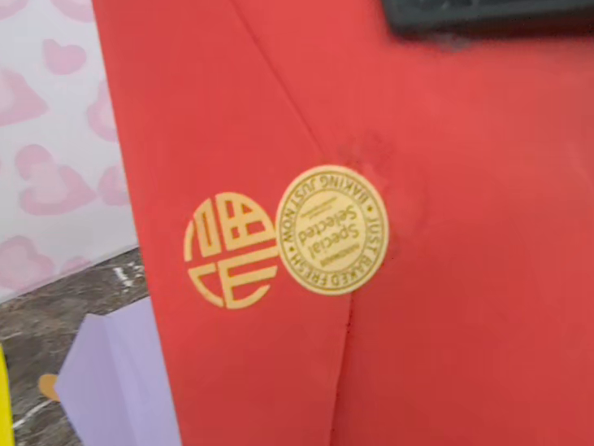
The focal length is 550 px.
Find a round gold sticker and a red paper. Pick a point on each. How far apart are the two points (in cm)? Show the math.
Round gold sticker: at (333, 225), depth ≈ 11.6 cm
Red paper: at (431, 418), depth ≈ 11.1 cm
Gap across the image ≈ 4.2 cm
Depth gap = 11.6 − 11.1 = 0.5 cm
Total distance = √(gap across the image² + depth gap²) = √(4.2² + 0.5²) = 4.2 cm
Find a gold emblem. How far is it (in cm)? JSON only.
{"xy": [231, 225], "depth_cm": 12.3}
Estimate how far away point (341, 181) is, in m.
0.12
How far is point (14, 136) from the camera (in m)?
0.51
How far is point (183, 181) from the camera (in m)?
0.13
